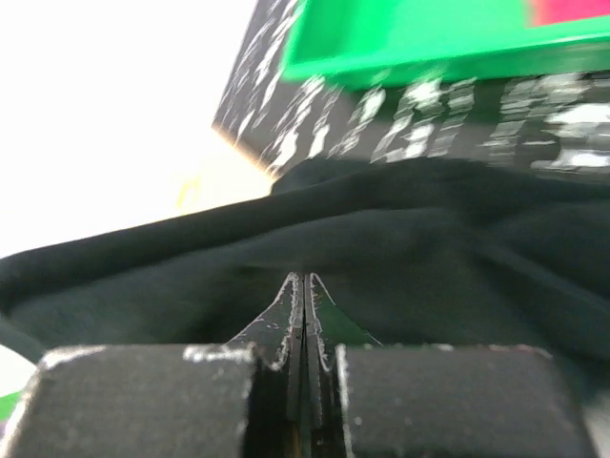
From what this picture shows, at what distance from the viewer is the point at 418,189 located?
0.25 m

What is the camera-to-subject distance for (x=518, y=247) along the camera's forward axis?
0.716 ft

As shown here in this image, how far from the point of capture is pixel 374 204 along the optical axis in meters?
0.25

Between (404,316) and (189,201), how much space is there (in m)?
0.48

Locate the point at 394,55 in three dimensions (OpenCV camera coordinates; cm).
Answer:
(6.1, -12.8, 26.7)

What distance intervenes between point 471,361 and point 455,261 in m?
0.20

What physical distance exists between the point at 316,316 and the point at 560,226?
0.598 feet

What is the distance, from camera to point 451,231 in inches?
9.06

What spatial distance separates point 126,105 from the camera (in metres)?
0.56

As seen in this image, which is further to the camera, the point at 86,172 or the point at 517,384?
the point at 86,172

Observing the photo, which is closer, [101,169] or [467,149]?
[467,149]

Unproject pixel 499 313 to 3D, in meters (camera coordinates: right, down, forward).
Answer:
(0.109, 0.046, 0.211)

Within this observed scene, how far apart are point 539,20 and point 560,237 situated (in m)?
0.15

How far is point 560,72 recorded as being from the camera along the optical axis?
237mm

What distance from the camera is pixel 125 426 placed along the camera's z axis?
30 mm

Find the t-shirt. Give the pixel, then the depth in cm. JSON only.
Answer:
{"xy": [400, 248], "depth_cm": 22.6}

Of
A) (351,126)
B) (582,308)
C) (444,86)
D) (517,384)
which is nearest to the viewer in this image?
(517,384)

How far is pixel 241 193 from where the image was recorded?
507 millimetres
